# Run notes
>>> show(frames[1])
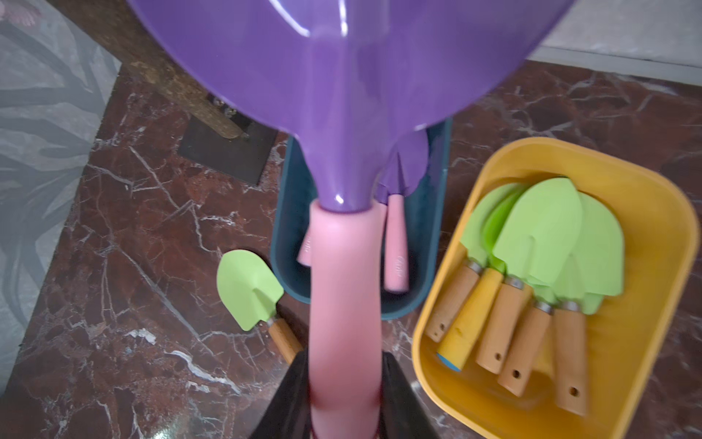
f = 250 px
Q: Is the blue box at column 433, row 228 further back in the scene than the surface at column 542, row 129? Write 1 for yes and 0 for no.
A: 0
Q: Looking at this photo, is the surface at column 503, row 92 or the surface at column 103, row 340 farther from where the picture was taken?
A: The surface at column 103, row 340
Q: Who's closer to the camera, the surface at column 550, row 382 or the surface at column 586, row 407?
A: The surface at column 586, row 407
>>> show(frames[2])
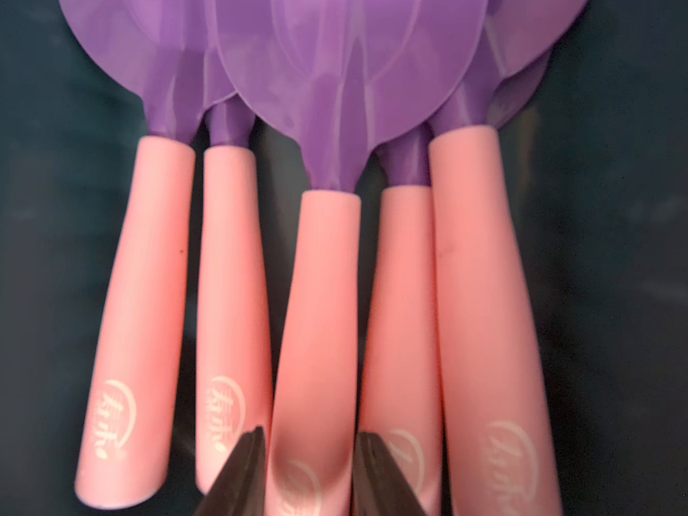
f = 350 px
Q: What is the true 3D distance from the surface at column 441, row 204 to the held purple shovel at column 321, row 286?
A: 38mm
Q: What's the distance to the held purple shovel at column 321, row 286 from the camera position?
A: 94mm
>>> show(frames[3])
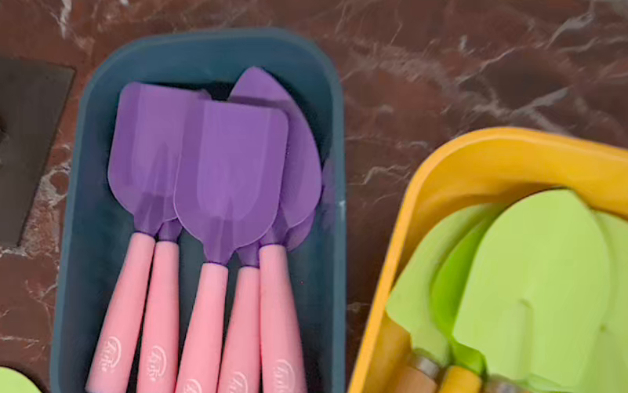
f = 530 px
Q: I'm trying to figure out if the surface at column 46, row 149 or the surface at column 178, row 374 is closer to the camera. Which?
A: The surface at column 178, row 374
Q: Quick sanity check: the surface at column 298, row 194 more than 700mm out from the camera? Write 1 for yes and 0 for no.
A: 0
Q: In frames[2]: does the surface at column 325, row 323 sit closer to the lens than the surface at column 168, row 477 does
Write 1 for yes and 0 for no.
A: 1
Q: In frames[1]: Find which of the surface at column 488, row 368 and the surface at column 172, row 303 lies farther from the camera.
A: The surface at column 172, row 303
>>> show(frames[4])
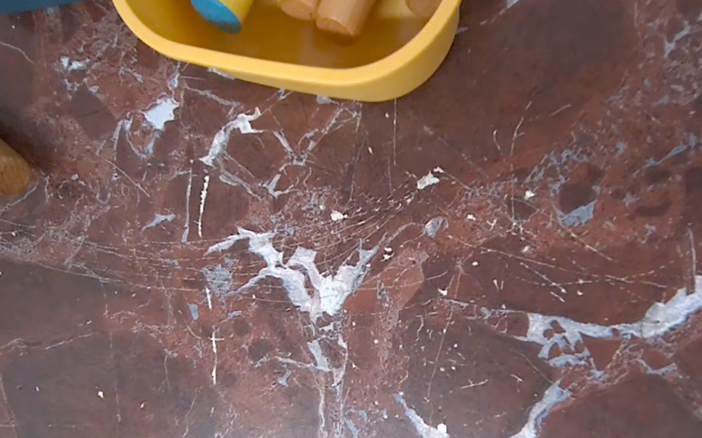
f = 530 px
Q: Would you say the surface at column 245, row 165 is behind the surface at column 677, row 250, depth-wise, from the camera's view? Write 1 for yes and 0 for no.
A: 1
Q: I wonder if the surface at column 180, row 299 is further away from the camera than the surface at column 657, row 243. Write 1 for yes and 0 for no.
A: 1
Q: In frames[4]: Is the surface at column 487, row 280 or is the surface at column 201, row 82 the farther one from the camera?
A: The surface at column 201, row 82
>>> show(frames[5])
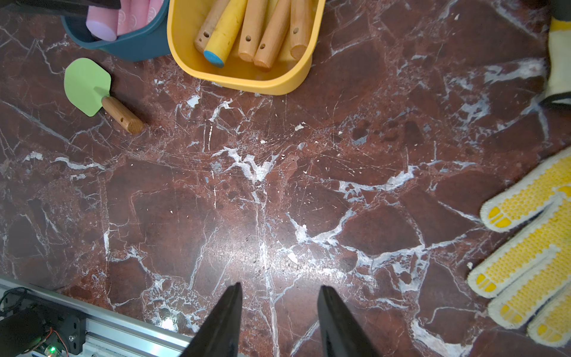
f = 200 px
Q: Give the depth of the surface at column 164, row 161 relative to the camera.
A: 304mm
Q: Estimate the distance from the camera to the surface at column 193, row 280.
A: 306mm
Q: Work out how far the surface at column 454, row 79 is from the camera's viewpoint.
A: 218mm
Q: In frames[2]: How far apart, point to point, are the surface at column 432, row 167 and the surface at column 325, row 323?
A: 49mm
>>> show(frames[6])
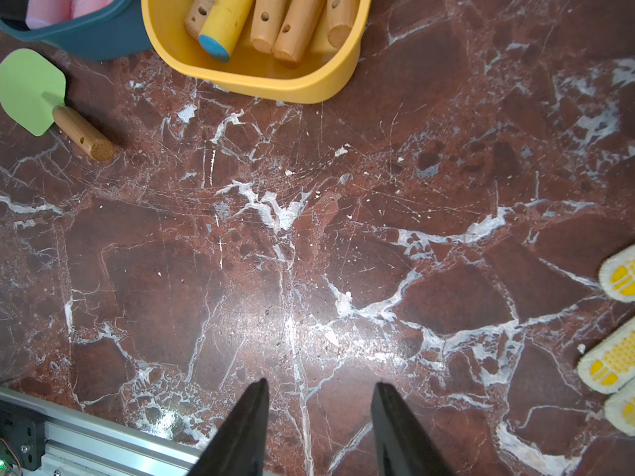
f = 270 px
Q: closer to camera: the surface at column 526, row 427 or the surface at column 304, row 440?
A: The surface at column 526, row 427
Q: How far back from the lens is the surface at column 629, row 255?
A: 196mm
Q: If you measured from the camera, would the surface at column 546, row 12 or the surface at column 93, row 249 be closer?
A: The surface at column 546, row 12
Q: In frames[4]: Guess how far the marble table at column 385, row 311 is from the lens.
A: 275mm
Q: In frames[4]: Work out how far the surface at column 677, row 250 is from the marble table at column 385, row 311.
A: 144mm
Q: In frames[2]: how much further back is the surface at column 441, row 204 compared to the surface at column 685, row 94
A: 27mm
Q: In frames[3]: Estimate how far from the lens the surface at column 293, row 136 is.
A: 361mm
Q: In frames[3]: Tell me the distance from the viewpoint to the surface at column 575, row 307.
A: 347mm
